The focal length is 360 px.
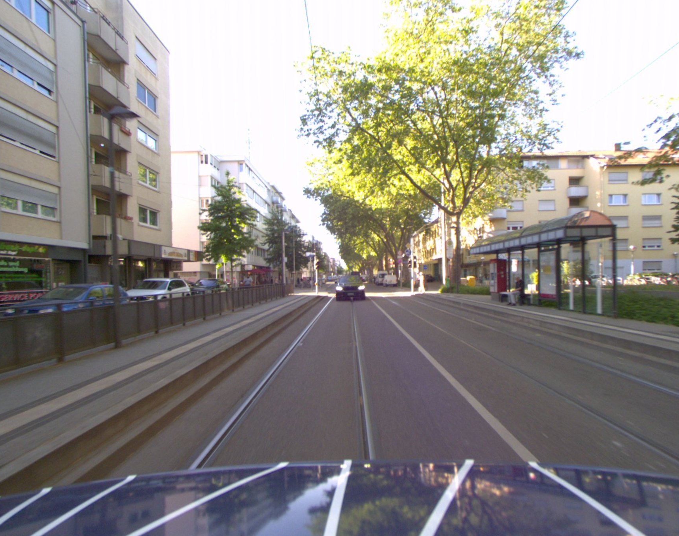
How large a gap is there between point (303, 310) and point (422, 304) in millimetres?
7391

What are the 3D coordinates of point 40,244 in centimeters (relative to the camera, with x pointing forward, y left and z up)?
(1602, 1295, 99)

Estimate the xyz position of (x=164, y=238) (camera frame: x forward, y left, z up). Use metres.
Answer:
(26.62, 12.68, 2.11)

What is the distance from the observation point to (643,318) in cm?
918

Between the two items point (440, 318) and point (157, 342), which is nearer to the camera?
point (157, 342)

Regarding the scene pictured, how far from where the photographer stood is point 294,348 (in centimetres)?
867

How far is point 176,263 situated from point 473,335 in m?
23.9

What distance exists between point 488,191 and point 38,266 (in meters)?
31.1

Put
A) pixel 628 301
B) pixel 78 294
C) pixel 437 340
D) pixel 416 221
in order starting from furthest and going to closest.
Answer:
1. pixel 416 221
2. pixel 78 294
3. pixel 628 301
4. pixel 437 340

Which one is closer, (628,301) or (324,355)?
(324,355)

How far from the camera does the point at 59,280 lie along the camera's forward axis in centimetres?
1859

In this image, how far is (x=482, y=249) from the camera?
51.7ft

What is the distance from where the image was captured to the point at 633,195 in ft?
140

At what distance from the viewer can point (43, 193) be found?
16504 millimetres

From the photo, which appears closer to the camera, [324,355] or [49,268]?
[324,355]

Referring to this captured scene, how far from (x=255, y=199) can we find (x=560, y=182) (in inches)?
1617

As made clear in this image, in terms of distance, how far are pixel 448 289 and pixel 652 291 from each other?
447 inches

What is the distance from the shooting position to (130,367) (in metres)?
5.81

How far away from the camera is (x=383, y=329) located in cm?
1109

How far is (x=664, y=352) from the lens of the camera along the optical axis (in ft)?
19.4

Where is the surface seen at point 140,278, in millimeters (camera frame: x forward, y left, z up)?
(27480, 14919, -788)

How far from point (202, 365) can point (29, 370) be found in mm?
2339

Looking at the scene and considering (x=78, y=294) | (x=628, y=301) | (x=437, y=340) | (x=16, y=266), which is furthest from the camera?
(x=16, y=266)
